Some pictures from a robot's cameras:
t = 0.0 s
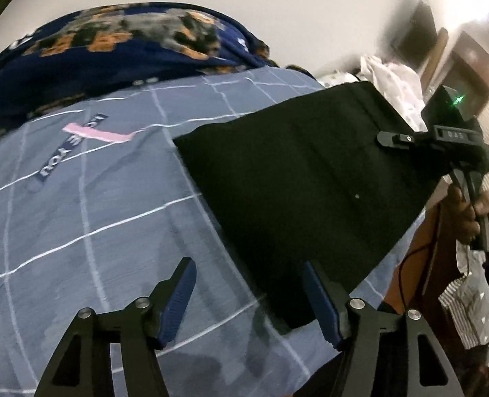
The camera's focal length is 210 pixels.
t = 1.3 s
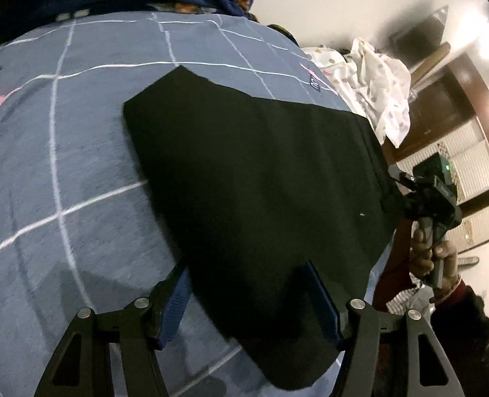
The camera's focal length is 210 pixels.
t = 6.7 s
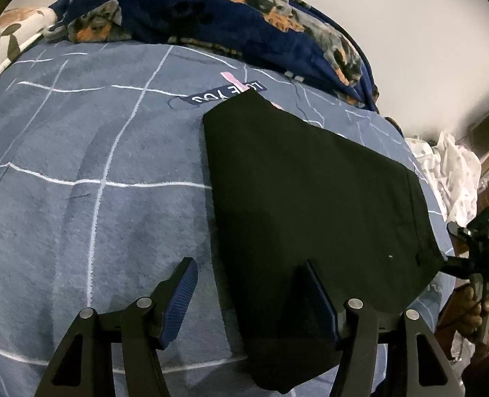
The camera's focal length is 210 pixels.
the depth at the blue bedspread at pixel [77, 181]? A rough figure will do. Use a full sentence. From the look of it, the blue bedspread at pixel [77, 181] is 12 centimeters from the camera.
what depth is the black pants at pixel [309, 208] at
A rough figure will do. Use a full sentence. Looking through the camera, the black pants at pixel [309, 208] are about 15 centimeters away.
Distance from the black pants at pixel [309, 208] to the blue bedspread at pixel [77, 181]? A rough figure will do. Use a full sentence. The straight-line distance between the blue bedspread at pixel [77, 181] and the black pants at pixel [309, 208] is 18 centimeters.
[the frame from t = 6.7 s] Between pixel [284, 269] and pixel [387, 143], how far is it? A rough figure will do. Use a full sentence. In the real scene, pixel [387, 143] and pixel [284, 269] are separated by 52 centimeters, point to point.
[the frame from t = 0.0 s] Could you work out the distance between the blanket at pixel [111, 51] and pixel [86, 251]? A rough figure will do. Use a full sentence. distance from the blanket at pixel [111, 51] to pixel [86, 251] is roughly 32 centimeters
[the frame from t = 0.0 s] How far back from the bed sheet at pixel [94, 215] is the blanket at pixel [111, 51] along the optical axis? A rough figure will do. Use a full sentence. The blanket at pixel [111, 51] sits deeper in the scene than the bed sheet at pixel [94, 215], by 6 centimeters.
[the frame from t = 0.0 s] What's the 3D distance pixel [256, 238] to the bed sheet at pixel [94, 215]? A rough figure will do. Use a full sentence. The direct distance between pixel [256, 238] and the bed sheet at pixel [94, 215] works out to 16 centimeters.
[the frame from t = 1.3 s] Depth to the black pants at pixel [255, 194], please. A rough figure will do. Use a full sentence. The camera is separated from the black pants at pixel [255, 194] by 13 centimeters.
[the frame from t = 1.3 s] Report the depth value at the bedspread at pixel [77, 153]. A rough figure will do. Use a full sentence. The distance between the lens and the bedspread at pixel [77, 153] is 10 centimeters.
